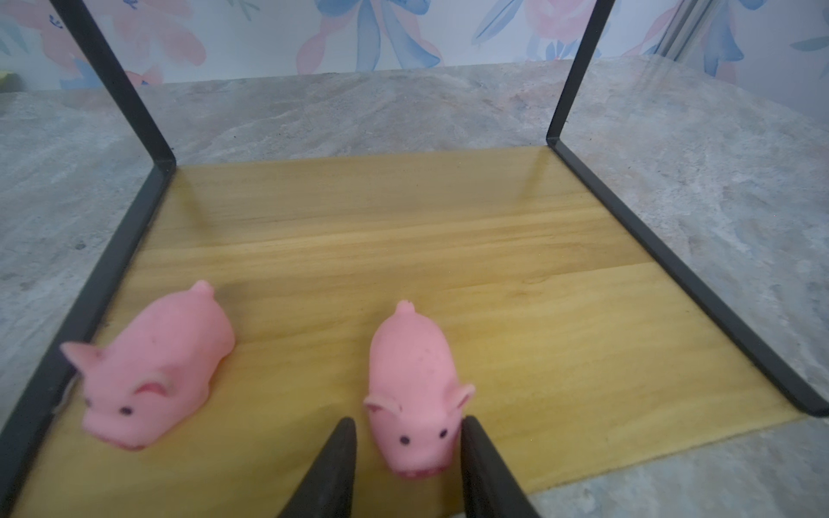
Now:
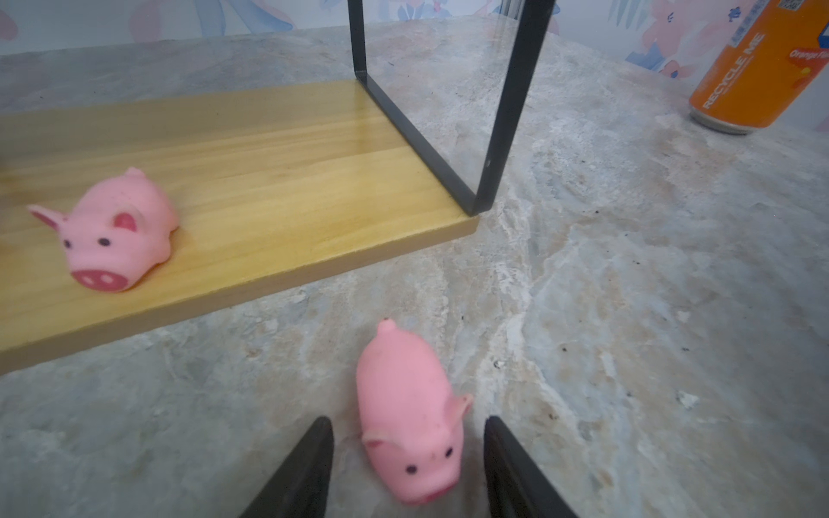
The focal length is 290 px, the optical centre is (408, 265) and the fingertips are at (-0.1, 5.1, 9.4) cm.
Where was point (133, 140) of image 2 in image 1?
[343, 215]
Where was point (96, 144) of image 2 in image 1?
[309, 216]
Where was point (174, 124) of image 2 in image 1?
[377, 196]
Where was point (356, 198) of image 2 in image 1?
[627, 348]
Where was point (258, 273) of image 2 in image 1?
[554, 473]
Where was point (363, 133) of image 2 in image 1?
[589, 233]
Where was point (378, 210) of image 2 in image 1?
[665, 376]
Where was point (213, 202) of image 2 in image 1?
[457, 328]
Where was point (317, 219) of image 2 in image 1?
[592, 379]
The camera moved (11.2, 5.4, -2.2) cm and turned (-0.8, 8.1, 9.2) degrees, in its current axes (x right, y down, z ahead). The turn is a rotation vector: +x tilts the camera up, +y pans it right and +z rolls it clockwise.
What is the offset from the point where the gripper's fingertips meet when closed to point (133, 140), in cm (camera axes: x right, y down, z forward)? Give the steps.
Same point in image 1: (343, 215)
Lens distortion: small
Without the rotation = (343, 215) rotated by (0.8, -8.1, -9.2) degrees = (290, 223)
Parallax in x = 290 - 133 = 157 px
Pixels from centre = 290 - 408 = -118 px
Depth = (focal length * move right - pixels from centre * move ahead) / parallax = (290 * 11.2 - (-118) * (-2.2)) / 157 = (3248 - 259.6) / 157 = 2988.4 / 157 = 19.0 cm
Right of the camera ≈ -18.0 cm
Down from the camera ≈ -7.7 cm
Offset = (right, down, depth) - fingertips = (-18.0, -7.7, 19.0) - (-0.1, 5.1, 9.4) = (-17.9, -12.8, 9.6) cm
Between the fingers? no
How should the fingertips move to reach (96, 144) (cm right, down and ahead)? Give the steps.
Same point in image 1: (309, 216)
Lens distortion: small
Without the rotation = (309, 216) rotated by (0.8, -8.1, -9.2) degrees = (253, 230)
Parallax in x = 253 - 96 = 157 px
Pixels from centre = 253 - 408 = -155 px
Depth = (focal length * move right - pixels from centre * move ahead) / parallax = (290 * 11.2 - (-155) * (-2.2)) / 157 = (3248 - 341) / 157 = 2907 / 157 = 18.5 cm
Right of the camera ≈ -19.9 cm
Down from the camera ≈ -7.2 cm
Offset = (right, down, depth) - fingertips = (-19.9, -7.2, 18.5) - (-0.1, 5.1, 9.4) = (-19.8, -12.3, 9.1) cm
Between the fingers? no
